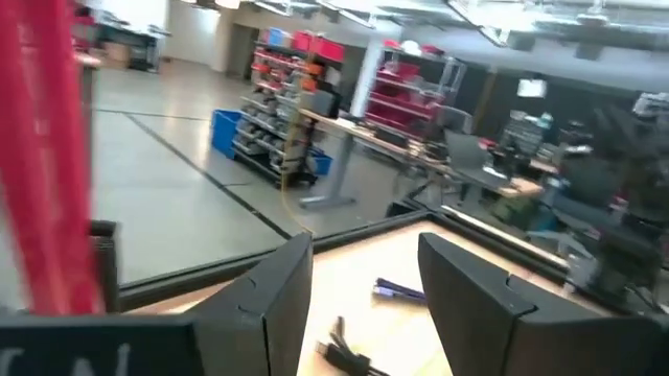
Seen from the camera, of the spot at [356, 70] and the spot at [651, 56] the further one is the spot at [356, 70].
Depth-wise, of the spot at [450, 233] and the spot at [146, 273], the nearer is the spot at [450, 233].
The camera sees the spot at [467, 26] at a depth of 16.5 ft.
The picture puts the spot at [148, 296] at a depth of 1.1 ft.
